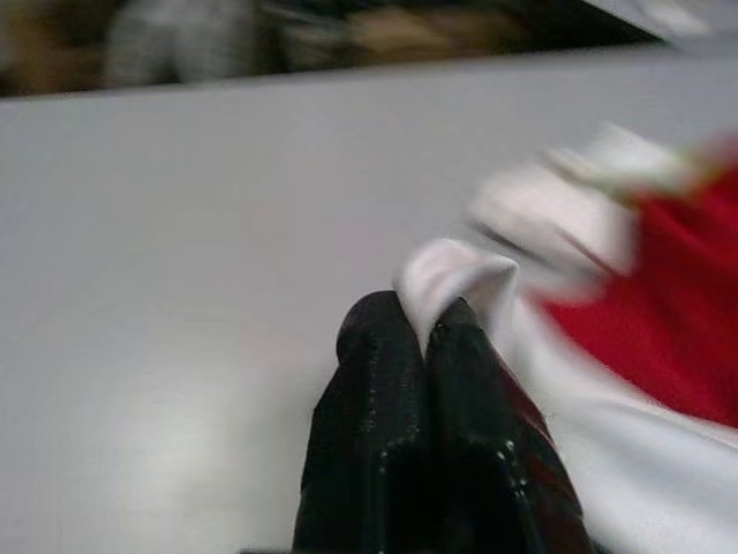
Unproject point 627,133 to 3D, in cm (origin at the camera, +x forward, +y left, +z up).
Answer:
(40.5, -22.3, 13.1)

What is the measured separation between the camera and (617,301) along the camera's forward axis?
0.235 meters

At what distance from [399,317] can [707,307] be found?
7.28 inches

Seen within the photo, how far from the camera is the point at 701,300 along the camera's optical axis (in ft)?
0.665

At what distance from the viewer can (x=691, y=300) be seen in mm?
206

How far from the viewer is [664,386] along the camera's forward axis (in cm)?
18.9

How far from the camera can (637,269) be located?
23.9cm

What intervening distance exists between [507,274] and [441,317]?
1.26 inches

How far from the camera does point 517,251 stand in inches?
11.80

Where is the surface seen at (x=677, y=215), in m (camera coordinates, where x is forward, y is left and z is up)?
(0.235, -0.154, 0.034)

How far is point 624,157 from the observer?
376 mm

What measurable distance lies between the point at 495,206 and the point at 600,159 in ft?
0.422

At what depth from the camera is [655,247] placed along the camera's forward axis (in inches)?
9.16

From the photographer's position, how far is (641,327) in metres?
0.216

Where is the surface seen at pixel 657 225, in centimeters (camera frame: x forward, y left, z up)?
(23.5, -14.5, 2.9)

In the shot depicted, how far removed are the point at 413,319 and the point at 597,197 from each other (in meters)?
0.263

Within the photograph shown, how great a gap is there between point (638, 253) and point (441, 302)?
0.208m
